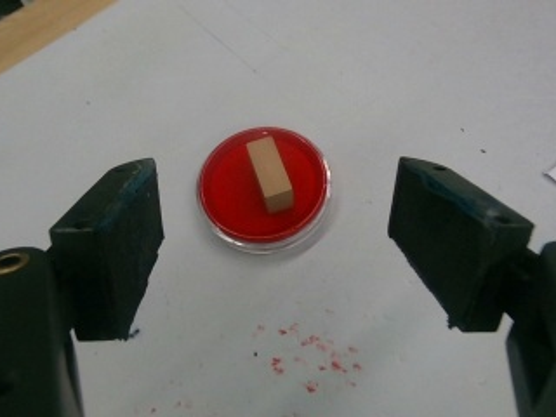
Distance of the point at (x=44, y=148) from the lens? approximately 26.4 cm
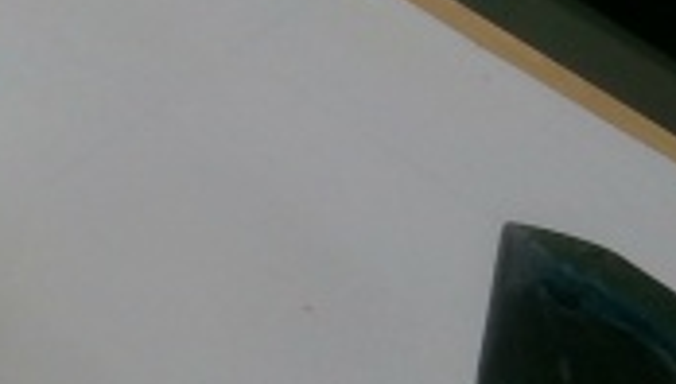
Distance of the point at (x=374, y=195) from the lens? approximately 32.2 cm
